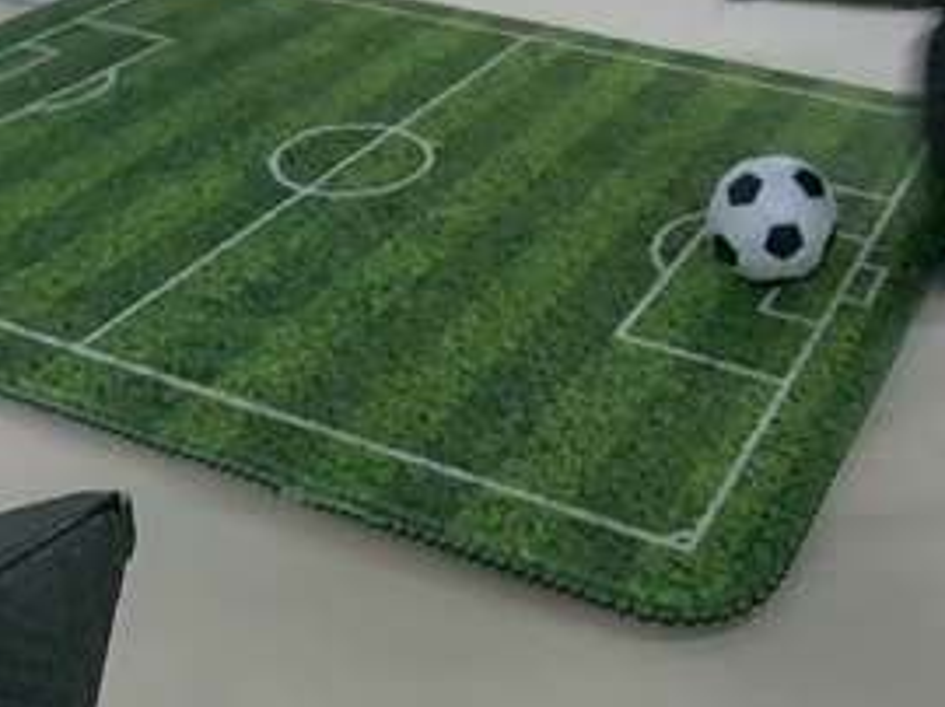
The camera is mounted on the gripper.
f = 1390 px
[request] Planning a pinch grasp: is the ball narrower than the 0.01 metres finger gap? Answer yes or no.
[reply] no
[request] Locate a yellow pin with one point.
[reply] can't see any yellow pin
